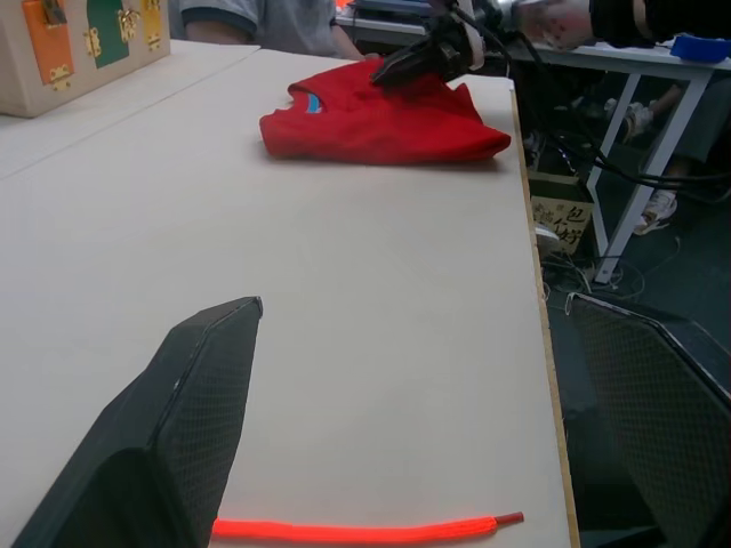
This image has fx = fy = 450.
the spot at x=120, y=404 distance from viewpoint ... 0.062m.
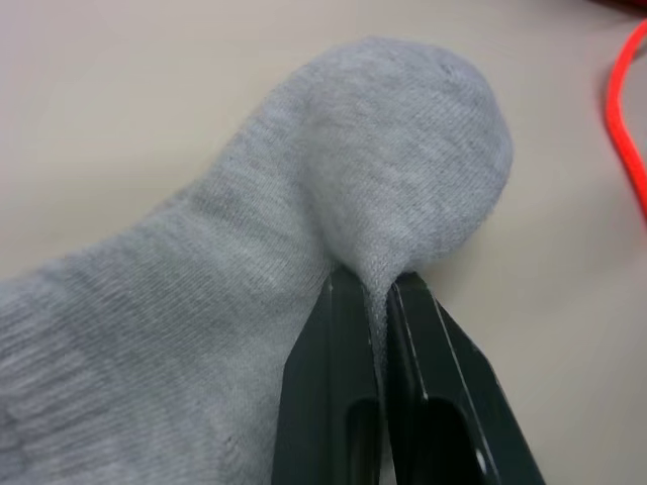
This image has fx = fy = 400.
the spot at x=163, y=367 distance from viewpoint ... 0.078m.
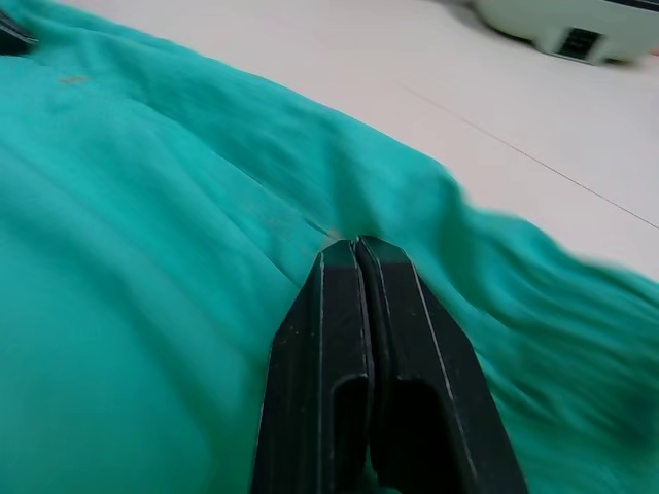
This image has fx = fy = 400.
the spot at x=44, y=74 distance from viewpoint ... 0.156m.
